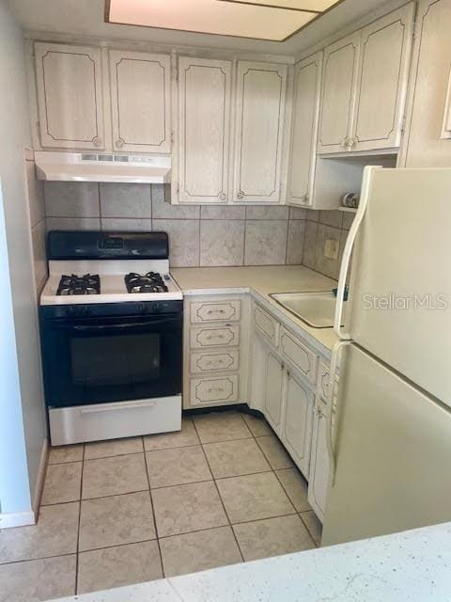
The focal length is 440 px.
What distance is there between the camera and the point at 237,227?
310 cm

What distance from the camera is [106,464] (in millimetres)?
2406

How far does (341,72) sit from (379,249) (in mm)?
1301

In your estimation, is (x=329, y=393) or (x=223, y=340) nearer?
(x=329, y=393)

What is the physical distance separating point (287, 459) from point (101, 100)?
2.25m

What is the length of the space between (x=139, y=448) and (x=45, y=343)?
31.6 inches

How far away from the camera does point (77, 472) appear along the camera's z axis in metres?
2.33

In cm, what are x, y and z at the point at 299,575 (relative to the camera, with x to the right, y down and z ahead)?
(11, 42, 67)

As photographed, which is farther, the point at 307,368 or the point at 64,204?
the point at 64,204

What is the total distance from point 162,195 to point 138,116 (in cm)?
54

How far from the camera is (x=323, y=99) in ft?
7.66

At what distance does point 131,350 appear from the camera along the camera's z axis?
247 cm

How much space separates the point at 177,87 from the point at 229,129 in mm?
381

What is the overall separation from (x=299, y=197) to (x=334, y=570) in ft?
7.36

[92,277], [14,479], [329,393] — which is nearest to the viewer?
[329,393]

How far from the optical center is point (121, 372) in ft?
8.18

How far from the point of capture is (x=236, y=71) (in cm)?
259

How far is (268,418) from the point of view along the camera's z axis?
8.83ft

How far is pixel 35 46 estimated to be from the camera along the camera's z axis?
7.54ft

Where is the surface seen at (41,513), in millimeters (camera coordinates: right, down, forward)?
(-845, 975, 2039)

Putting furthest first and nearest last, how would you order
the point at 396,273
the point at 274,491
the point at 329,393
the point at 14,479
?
the point at 274,491 > the point at 14,479 > the point at 329,393 > the point at 396,273

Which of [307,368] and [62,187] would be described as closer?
[307,368]

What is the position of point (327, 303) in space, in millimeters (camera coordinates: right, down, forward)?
(585, 13, 2541)
